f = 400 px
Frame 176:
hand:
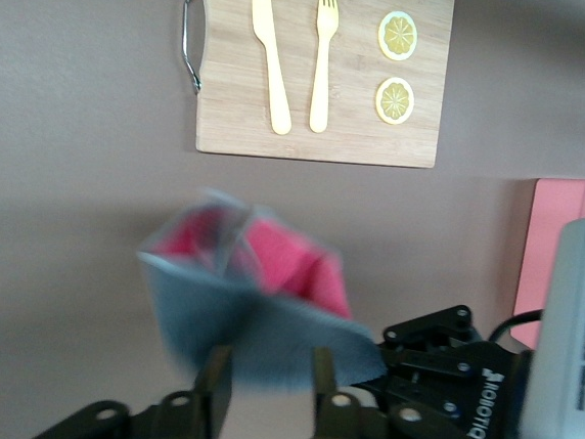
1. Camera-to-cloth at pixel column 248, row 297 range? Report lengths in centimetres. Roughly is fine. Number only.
17
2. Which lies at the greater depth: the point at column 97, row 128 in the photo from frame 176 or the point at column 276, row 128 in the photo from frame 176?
point at column 276, row 128 in the photo from frame 176
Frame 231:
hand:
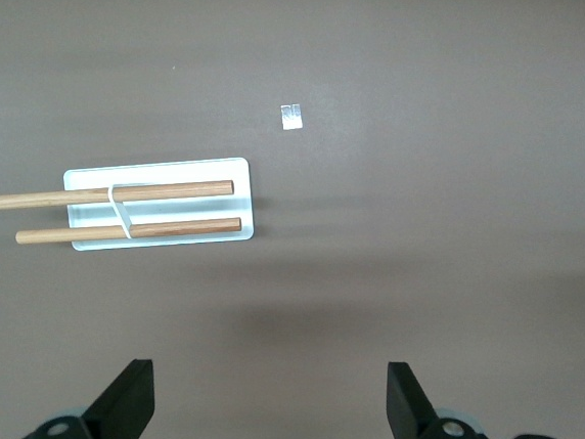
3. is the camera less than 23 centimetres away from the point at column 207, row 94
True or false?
False
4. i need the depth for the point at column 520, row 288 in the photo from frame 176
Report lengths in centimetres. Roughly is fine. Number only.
74
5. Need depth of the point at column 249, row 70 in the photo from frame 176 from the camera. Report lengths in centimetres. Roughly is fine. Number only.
43
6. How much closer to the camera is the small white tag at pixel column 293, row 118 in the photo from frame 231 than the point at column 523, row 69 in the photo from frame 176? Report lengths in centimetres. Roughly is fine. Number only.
13
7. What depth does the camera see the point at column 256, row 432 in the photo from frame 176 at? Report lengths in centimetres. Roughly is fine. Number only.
54
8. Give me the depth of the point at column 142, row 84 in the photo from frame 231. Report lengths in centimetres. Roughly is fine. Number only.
51
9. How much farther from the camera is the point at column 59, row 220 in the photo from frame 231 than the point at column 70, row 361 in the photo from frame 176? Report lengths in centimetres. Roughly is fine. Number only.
11
